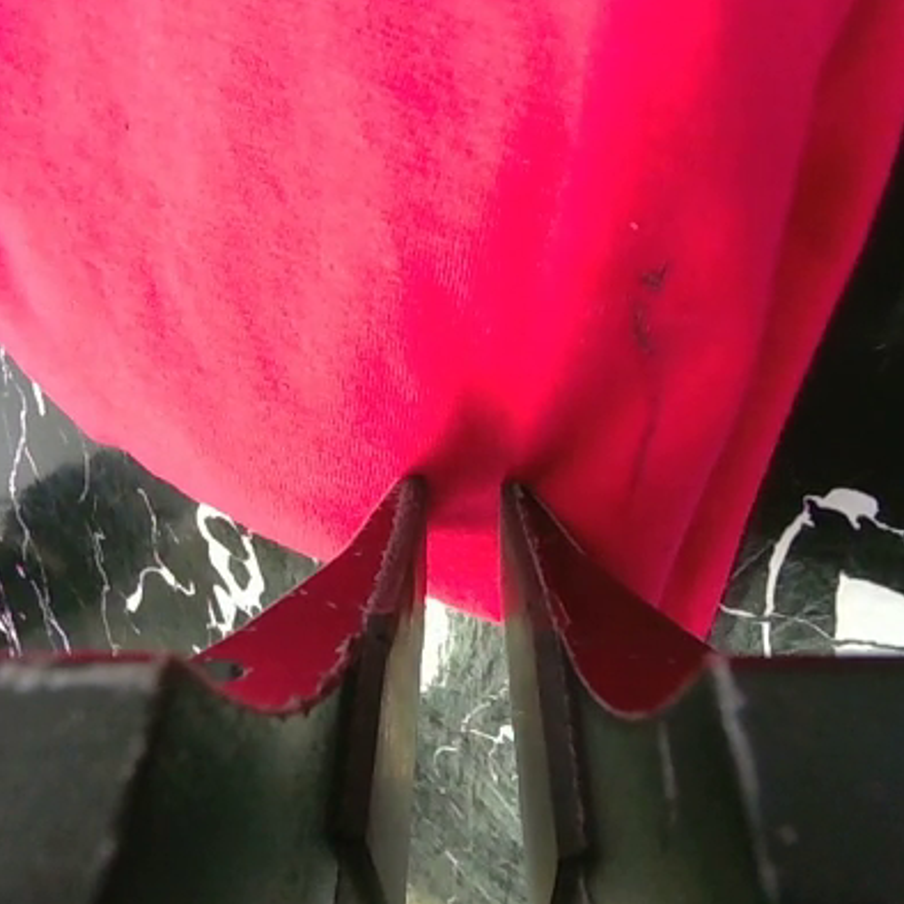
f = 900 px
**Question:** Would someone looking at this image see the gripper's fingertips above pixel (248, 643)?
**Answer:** yes

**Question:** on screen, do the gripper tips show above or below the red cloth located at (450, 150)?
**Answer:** below

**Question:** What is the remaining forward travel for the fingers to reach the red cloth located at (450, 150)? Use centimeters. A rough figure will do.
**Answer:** 2 cm

